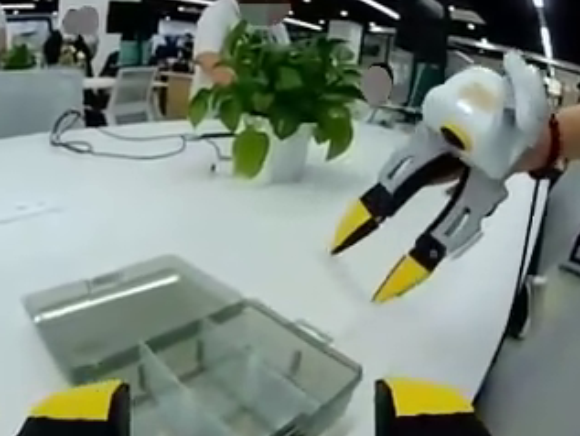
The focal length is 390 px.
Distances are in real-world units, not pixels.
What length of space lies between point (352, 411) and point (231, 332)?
11.7 cm

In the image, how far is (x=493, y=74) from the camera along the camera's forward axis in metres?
0.211

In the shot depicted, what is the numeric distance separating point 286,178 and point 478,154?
22.44 inches

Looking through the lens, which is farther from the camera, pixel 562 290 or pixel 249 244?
pixel 562 290

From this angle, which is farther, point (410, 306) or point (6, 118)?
point (6, 118)

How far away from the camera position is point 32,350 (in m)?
0.254

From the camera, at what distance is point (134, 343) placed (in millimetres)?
258

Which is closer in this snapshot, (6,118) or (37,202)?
(37,202)

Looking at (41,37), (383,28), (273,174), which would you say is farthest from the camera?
(383,28)

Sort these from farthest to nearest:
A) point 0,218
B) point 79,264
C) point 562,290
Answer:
point 562,290 > point 0,218 > point 79,264

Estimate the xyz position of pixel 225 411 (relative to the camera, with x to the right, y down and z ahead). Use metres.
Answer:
(-0.043, 0.139, 0.250)

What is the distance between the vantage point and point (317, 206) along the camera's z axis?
0.687 meters

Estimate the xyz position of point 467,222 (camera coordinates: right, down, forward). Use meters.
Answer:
(0.131, 0.003, 0.262)

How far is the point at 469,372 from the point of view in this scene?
12.67 inches

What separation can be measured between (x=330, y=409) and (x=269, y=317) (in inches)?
3.72

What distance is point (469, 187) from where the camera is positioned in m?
0.263

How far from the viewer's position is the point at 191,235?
1.659 feet

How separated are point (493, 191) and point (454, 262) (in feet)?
1.053

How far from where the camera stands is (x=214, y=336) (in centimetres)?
26.5

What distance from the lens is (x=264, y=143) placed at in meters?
0.699

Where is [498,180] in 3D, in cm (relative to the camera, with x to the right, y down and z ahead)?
(15.2, -2.6, 25.1)

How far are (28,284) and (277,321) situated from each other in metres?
0.265

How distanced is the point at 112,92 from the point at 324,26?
3960 millimetres
